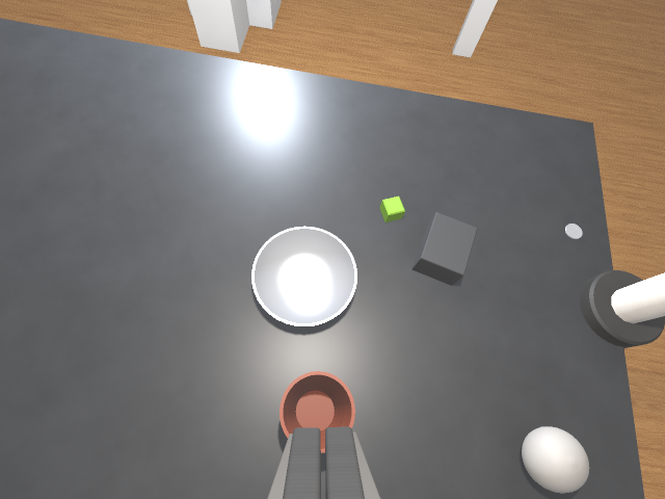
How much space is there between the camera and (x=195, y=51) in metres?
1.573

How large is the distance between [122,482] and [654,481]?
1370 mm

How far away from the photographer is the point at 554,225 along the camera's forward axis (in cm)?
51.1

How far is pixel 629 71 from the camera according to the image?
170.9 cm

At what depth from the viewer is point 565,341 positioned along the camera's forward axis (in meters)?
0.450

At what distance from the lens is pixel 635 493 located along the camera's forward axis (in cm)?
39.4

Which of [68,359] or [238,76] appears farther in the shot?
[238,76]

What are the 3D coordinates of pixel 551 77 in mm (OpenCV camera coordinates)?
(940, -740, 1660)

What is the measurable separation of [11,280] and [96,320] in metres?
0.111

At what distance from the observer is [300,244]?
1.508 ft

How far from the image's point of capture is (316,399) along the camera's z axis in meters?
0.403

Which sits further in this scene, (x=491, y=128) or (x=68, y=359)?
(x=491, y=128)

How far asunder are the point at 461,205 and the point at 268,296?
0.280 meters

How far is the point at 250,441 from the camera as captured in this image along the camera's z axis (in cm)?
38.7

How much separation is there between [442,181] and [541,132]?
0.608 feet

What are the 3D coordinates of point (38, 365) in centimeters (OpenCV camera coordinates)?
(-30.6, 12.0, 40.0)

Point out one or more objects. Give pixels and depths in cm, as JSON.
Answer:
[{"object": "coin", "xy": [574, 231], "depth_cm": 50.7}, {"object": "bowl", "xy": [304, 276], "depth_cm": 45.4}, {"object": "cube", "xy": [392, 209], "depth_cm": 47.6}, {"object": "cup", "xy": [317, 404], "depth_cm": 40.1}, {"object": "block", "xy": [445, 248], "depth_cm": 44.2}, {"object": "ball", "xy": [555, 460], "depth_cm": 35.2}]
